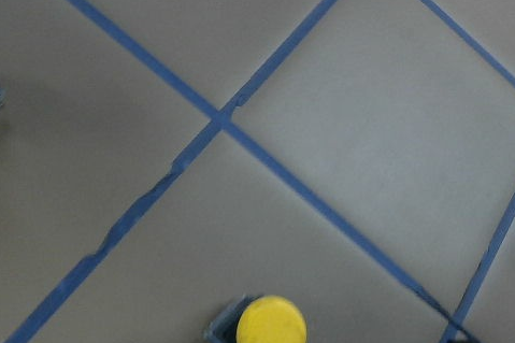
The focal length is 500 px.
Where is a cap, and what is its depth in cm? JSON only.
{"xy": [270, 330], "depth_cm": 26.5}
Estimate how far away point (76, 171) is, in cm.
32.4
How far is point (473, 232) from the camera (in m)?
0.42
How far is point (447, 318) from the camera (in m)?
0.40
